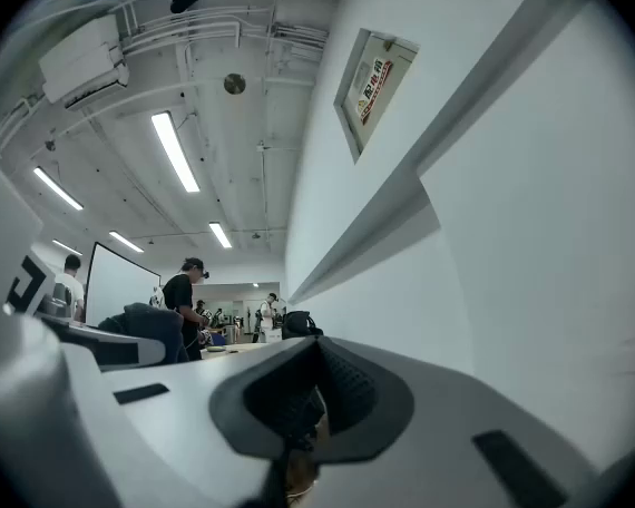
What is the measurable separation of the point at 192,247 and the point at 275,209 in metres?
3.346

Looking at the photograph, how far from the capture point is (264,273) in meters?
5.020

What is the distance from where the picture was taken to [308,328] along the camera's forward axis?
1.161 metres

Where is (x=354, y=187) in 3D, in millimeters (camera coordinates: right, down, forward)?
(153, -271, 654)

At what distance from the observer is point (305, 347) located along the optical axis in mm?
95

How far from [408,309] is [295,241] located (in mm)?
2002

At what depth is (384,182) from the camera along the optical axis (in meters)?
0.470

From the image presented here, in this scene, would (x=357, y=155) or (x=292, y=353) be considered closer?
(x=292, y=353)

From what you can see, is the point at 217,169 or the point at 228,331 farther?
the point at 228,331

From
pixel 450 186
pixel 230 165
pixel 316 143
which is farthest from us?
pixel 230 165

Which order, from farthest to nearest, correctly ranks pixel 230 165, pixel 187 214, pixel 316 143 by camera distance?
pixel 187 214 → pixel 230 165 → pixel 316 143

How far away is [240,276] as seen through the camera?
4.862 meters

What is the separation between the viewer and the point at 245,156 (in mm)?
2179

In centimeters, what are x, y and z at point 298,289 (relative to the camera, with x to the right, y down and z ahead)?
(-28.7, 51.8, 244.1)

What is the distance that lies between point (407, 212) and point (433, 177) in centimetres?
25.2

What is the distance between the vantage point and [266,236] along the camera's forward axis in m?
4.267

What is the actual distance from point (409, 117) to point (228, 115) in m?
2.204

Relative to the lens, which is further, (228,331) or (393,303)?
(228,331)

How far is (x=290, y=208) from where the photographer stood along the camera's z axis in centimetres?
313.2

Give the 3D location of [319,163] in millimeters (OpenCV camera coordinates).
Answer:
(13, -669, 1152)

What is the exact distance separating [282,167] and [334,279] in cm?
187.1

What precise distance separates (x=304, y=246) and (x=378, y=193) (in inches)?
51.64

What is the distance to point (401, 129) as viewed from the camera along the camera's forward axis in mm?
366
